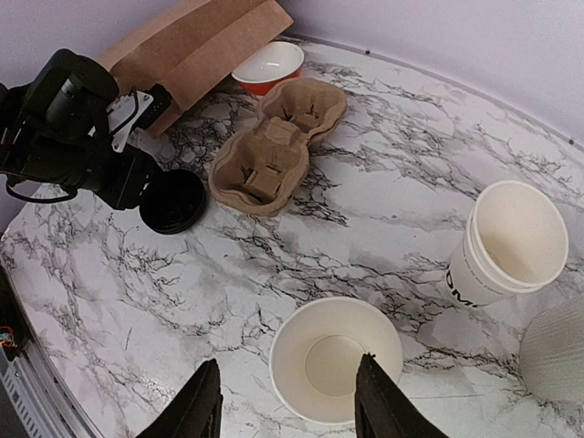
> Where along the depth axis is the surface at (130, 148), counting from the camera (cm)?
About 31.0 centimetres.
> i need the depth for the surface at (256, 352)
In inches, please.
Its depth is about 11.9 inches.
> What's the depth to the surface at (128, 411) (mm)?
282 millimetres or so.
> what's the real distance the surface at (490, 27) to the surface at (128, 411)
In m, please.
Straight line: 0.709 metres.
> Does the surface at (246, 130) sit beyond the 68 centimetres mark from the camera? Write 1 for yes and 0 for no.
0
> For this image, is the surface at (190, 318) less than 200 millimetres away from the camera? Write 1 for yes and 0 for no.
0
